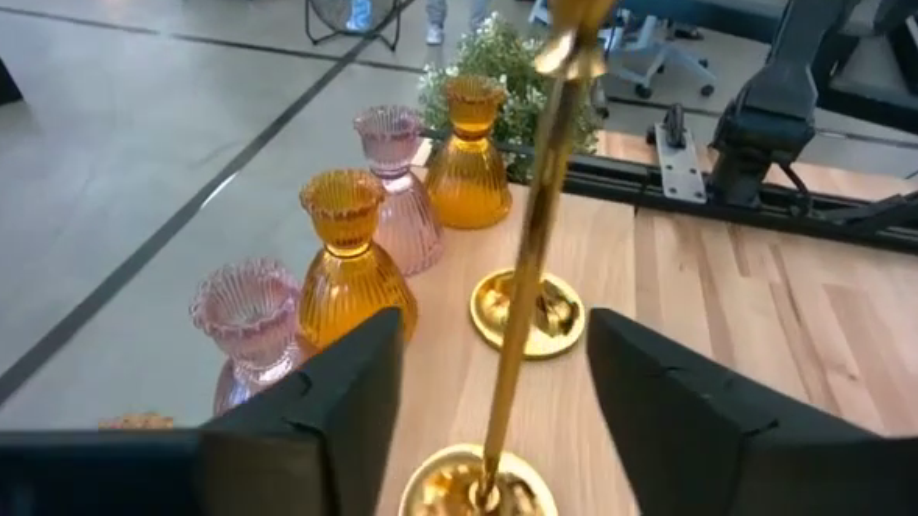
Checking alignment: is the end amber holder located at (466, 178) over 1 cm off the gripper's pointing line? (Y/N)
Y.
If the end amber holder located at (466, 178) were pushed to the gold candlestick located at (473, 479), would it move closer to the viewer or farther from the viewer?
closer
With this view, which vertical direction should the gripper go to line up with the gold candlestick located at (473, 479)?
down
